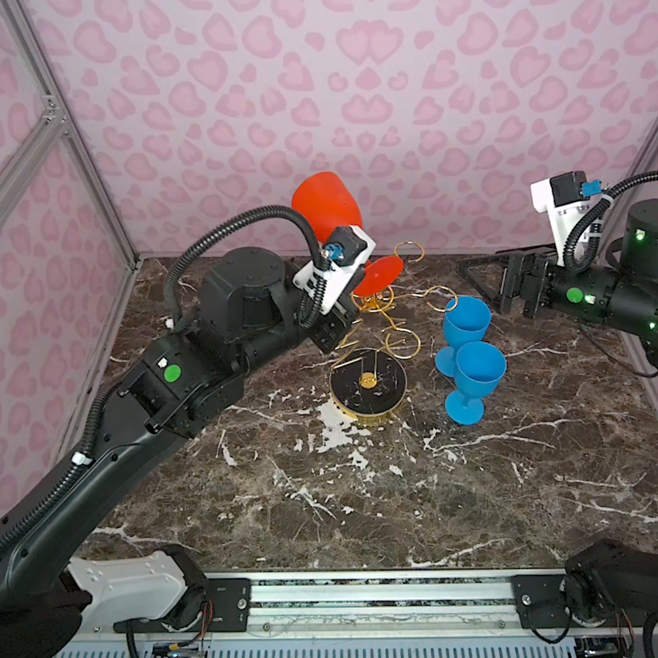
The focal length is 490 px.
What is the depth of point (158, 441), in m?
0.407
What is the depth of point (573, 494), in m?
0.858
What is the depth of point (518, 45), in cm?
89.1
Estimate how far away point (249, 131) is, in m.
1.021
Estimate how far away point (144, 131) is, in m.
1.006
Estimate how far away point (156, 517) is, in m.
0.836
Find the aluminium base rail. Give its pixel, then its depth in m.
(320, 608), 0.757 m
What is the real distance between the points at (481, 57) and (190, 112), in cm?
57.3
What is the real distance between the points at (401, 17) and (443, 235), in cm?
53.0
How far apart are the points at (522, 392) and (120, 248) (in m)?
0.986
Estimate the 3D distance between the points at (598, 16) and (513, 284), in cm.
66.0
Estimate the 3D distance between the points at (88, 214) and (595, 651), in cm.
123.4
